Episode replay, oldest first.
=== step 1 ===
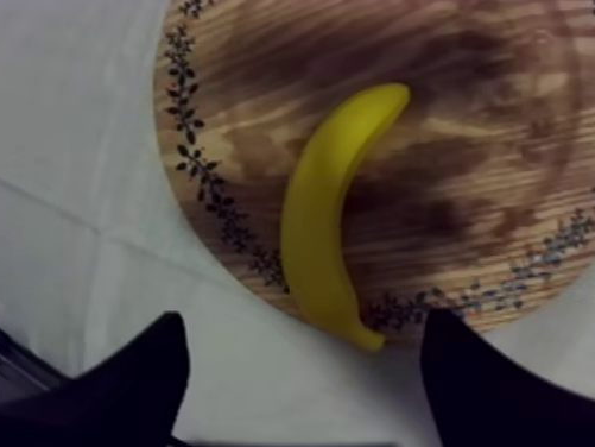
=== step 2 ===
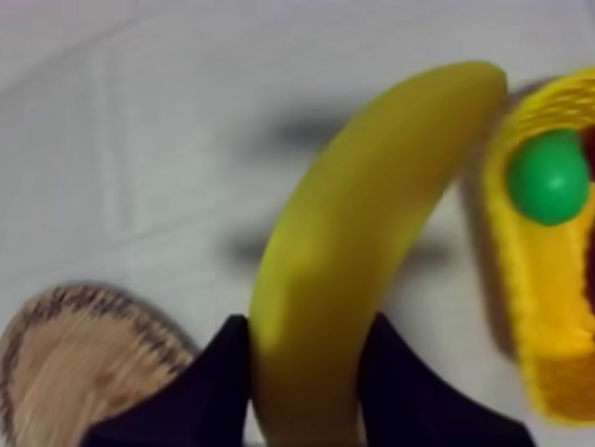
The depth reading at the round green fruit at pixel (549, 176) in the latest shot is 27.7 centimeters.
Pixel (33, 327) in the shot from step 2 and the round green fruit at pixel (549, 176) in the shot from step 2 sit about 47.5 centimeters from each other.
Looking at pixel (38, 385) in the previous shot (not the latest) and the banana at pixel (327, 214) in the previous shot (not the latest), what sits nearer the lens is the banana at pixel (327, 214) in the previous shot (not the latest).
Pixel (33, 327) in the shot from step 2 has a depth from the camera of 40.5 centimeters.
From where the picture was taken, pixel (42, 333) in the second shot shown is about 40.4 centimeters away.
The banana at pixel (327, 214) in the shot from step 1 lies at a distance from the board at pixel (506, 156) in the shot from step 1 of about 10.8 centimeters.
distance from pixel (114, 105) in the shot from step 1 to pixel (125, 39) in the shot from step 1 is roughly 4.7 centimeters
